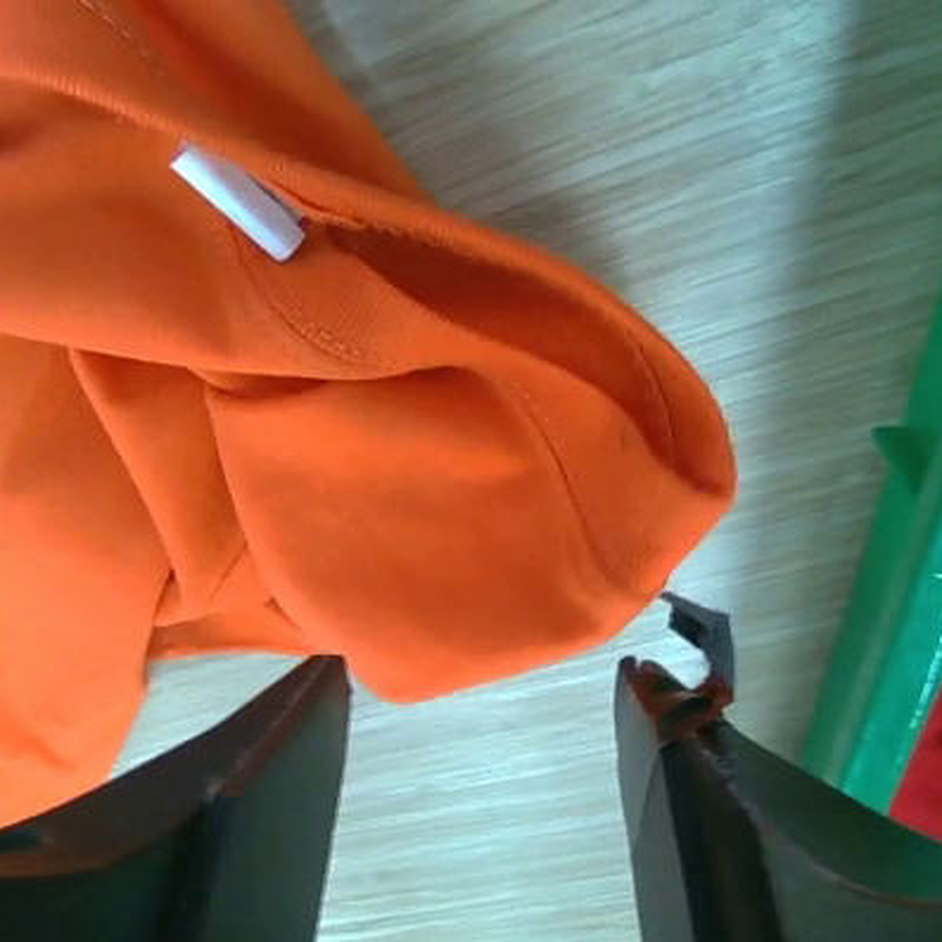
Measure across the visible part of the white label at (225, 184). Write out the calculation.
Real size ≈ 2.5 cm
Opposite edges: (183, 147), (295, 246)
Size in the image = √((295 - 183)² + (246 - 147)²) = 149 px
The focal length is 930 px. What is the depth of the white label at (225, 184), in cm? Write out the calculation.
Distance = focal length · real size / size in the image = 930 · 2.5 / 149 = 15.6 cm
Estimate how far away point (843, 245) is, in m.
0.188
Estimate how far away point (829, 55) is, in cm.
16.8
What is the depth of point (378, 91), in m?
0.177
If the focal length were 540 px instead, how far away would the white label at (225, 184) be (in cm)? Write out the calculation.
Distance = focal length · real size / size in the image = 540 · 2.5 / 149 = 9.1 cm
